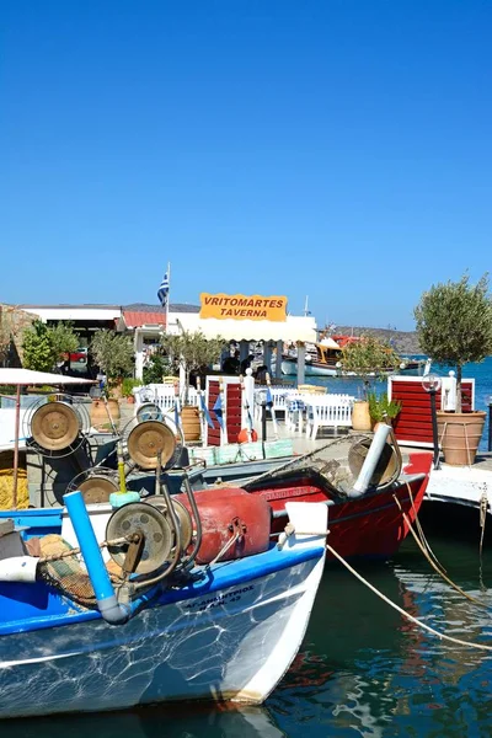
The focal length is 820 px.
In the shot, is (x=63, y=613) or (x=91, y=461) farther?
(x=91, y=461)

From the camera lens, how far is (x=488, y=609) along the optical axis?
10.9 m

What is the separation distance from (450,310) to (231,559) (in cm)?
982

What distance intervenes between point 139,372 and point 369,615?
772 inches

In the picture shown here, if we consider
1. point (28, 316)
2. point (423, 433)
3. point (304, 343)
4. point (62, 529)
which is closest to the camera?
point (62, 529)

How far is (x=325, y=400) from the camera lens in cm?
1831

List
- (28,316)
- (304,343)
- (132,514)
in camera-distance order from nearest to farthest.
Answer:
(132,514)
(304,343)
(28,316)

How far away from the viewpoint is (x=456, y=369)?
16.8m

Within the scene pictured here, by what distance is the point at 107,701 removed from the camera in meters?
7.79

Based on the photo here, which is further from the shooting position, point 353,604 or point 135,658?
point 353,604

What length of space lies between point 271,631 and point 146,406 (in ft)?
22.8

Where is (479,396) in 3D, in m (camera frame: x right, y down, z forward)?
(16.69, 1.98, 58.72)

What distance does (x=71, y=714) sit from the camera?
7773 millimetres

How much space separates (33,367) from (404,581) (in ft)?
63.3

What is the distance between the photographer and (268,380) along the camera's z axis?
74.8ft

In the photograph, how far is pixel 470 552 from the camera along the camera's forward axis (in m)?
13.6

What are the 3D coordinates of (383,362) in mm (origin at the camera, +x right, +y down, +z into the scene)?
(3885, -192, 23234)

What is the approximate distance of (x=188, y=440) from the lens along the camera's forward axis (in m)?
17.7

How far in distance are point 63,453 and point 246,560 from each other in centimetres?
492

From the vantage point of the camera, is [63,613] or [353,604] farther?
[353,604]

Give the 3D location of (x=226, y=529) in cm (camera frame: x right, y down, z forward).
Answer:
(-18, 156, 795)

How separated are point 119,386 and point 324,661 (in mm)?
21435

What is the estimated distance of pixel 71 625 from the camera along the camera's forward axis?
7.18 metres
